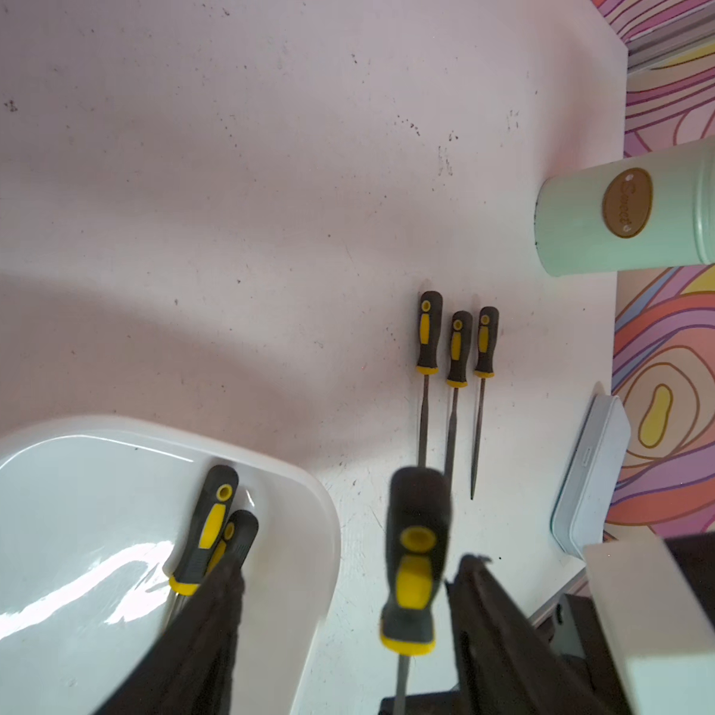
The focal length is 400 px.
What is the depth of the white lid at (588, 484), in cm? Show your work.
Physical span ≈ 20.5 cm
Edges: (569, 555), (613, 396)
Span in pixels = sqrt((613 - 569)^2 + (555 - 396)^2) = 165 px
Depth = focal length * physical span / span in pixels = 400 * 20.5 / 165 = 49.7 cm
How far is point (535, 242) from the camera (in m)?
0.437
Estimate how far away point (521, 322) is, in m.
0.426
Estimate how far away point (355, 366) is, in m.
0.285
